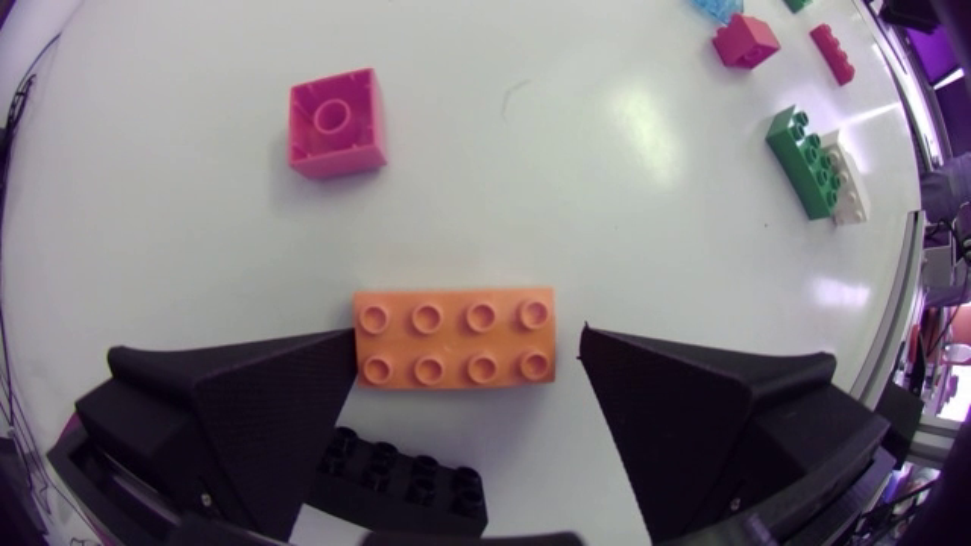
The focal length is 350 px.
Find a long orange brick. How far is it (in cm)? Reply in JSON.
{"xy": [471, 338], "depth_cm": 10.4}
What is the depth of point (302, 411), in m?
0.071
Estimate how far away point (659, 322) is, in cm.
12.5
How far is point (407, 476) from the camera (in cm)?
10.1
